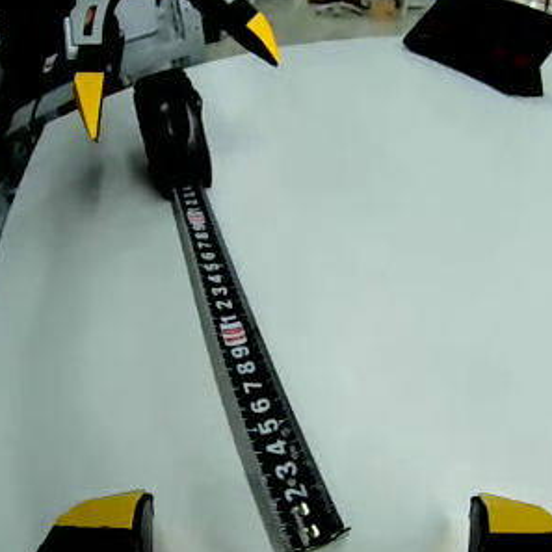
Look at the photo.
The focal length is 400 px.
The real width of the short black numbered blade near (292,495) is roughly 2.5 cm.
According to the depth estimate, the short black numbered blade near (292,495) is 13.4 cm from the camera.
